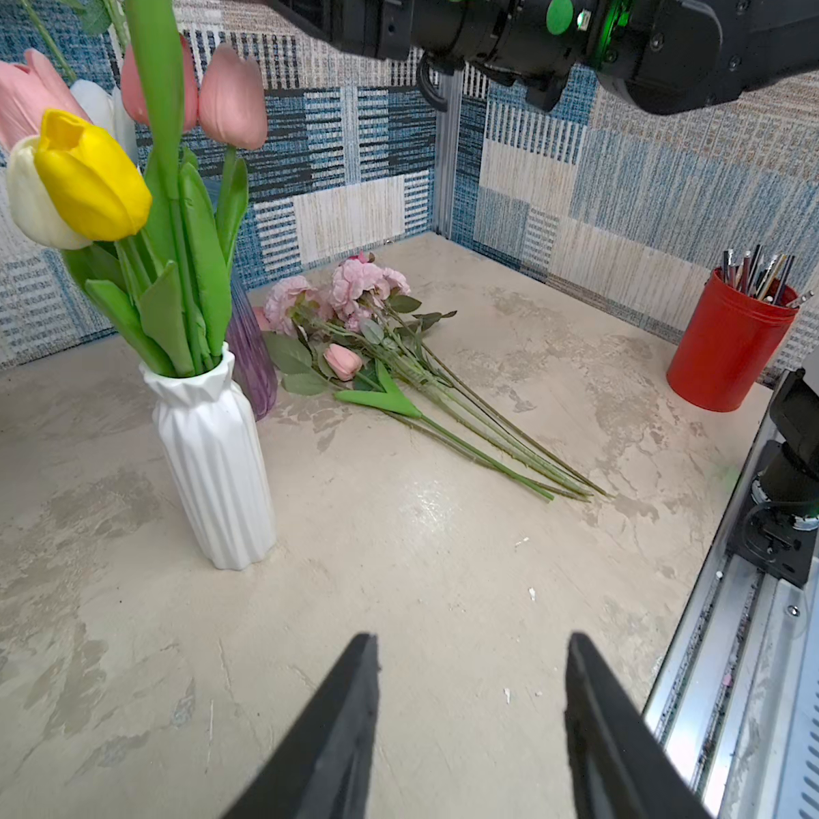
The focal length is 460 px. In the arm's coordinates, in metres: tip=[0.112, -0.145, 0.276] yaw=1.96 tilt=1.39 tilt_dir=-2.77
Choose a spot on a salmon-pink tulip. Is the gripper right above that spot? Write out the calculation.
Salmon-pink tulip: pixel (235, 123)
Spot straight below the gripper: below the image
Gap right in the image ≈ -0.126 m
Gap up in the image ≈ 0.216 m
Image right, in the arm's axes = (cos(yaw), sin(yaw)) = (cos(1.96), sin(1.96)) = (-0.379, 0.925)
Image up, in the arm's axes = (-sin(yaw), cos(yaw)) = (-0.925, -0.379)
Move = gap right * image right + gap up * image up = -0.126 * (-0.379, 0.925) + 0.216 * (-0.925, -0.379) = (-0.152, -0.198) m
New position = tip + move = (0.112, -0.145) + (-0.152, -0.198) = (-0.040, -0.343) m
Distance to move = sqrt((-0.152)^2 + (-0.198)^2) = 0.250 m
Lined up (within 0.02 m)? 0.250 >= 0.02, so no
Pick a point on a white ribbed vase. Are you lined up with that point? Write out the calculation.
White ribbed vase: pixel (203, 416)
Spot straight below the gripper: below the image
Gap right in the image ≈ -0.164 m
Gap up in the image ≈ 0.182 m
Image right, in the arm's axes = (cos(yaw), sin(yaw)) = (cos(1.96), sin(1.96)) = (-0.379, 0.925)
Image up, in the arm's axes = (-sin(yaw), cos(yaw)) = (-0.925, -0.379)
Move = gap right * image right + gap up * image up = -0.164 * (-0.379, 0.925) + 0.182 * (-0.925, -0.379) = (-0.106, -0.221) m
New position = tip + move = (0.112, -0.145) + (-0.106, -0.221) = (0.006, -0.366) m
Distance to move = sqrt((-0.106)^2 + (-0.221)^2) = 0.245 m
Lined up (within 0.02 m)? 0.245 >= 0.02, so no
